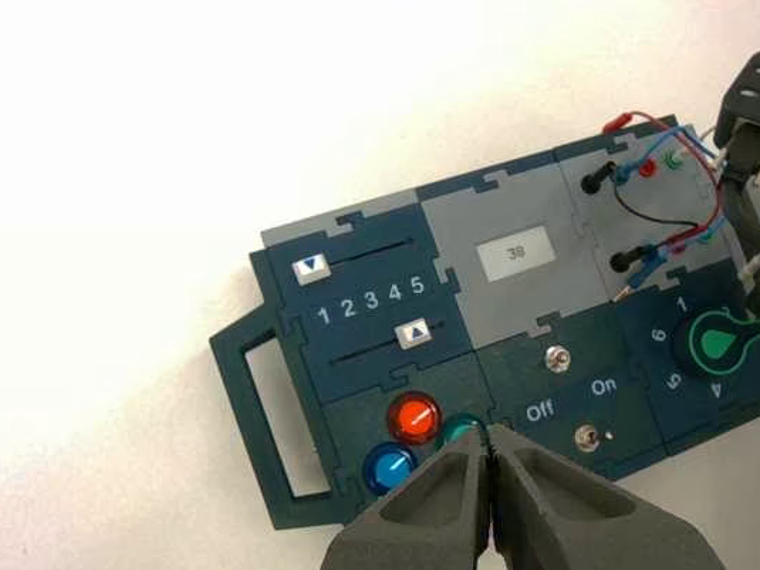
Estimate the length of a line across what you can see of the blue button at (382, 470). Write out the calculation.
True size ≈ 3.1 cm
Edges: (367, 486), (405, 448)
Size in the image = √((405 - 367)² + (486 - 448)²) = 54 px
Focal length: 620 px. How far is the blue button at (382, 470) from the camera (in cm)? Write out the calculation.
Distance from the camera = focal length · true size / size in the image = 620 · 3.1 / 54 = 35.6 cm
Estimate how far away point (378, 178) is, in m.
0.474
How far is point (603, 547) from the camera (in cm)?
8.0
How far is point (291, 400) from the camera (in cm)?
43.9
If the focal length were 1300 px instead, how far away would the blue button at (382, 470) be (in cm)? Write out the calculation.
Distance from the camera = focal length · true size / size in the image = 1300 · 3.1 / 54 = 74.6 cm
